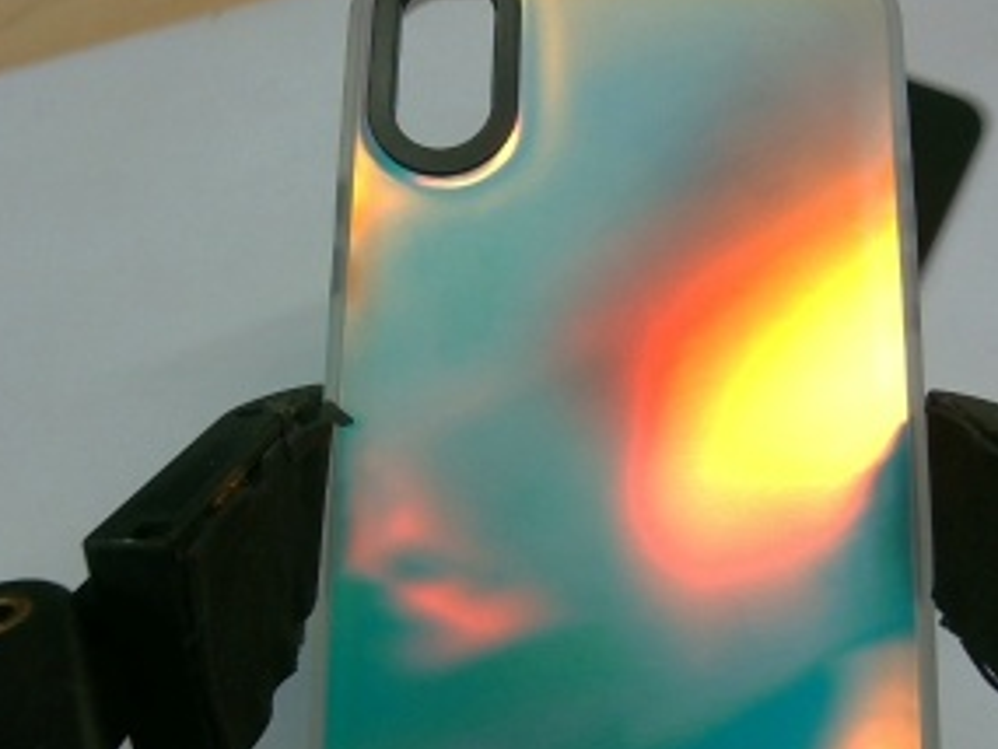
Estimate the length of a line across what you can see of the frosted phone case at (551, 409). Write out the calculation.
Actual size ≈ 6.2 cm
Edge pixels: (344, 409), (912, 409)
Size in pixels = 912 − 344 = 568 px
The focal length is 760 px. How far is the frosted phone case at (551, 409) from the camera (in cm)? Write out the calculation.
Distance = focal length × actual size / size in pixels = 760 × 6.2 / 568 = 8.3 cm
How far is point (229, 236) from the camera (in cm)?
23.2
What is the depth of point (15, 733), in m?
0.051
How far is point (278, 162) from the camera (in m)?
0.247
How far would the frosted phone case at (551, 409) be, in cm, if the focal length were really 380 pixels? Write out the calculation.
Distance = focal length × actual size / size in pixels = 380 × 6.2 / 568 = 4.1 cm
